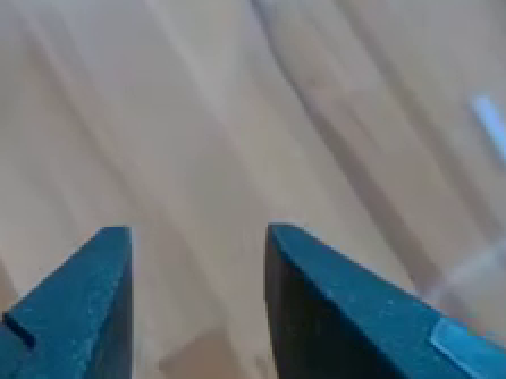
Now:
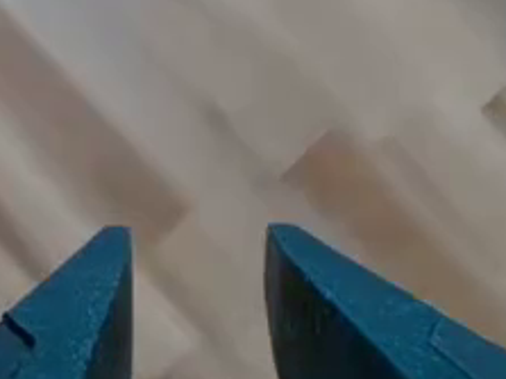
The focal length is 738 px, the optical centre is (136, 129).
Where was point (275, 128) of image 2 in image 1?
[160, 313]
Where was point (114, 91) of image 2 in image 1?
[15, 238]
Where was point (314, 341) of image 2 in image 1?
on the gripper
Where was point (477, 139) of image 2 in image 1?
hidden
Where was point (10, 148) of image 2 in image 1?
out of view
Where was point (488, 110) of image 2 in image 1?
hidden
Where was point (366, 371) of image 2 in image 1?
on the gripper
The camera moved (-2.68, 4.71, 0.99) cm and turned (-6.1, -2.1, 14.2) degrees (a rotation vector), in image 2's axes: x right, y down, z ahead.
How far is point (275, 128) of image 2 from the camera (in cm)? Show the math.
Match in image 1: (160, 313)
Lens distortion: small
Corrected for the turn = (160, 313) rotated by (6.1, 2.1, -14.2) degrees = (220, 218)
Parallax in y = 218 - 128 = 90 px
Pixels from centre = 218 - 129 = 89 px
Depth = (focal length * move down - pixels from centre * move ahead) / parallax = (738 * 4.71 - 89 * 0.99) / 90 = (3475.98 - 88.11) / 90 = 3387.87 / 90 = 37.6 cm
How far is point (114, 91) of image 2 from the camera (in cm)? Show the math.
Match in image 1: (15, 238)
Lens distortion: small
Corrected for the turn = (15, 238) rotated by (6.1, 2.1, -14.2) degrees = (64, 182)
Parallax in y = 182 - 91 = 91 px
Pixels from centre = 182 - 129 = 53 px
Depth = (focal length * move down - pixels from centre * move ahead) / parallax = (738 * 4.71 - 53 * 0.99) / 91 = (3475.98 - 52.47) / 91 = 3423.51 / 91 = 37.6 cm
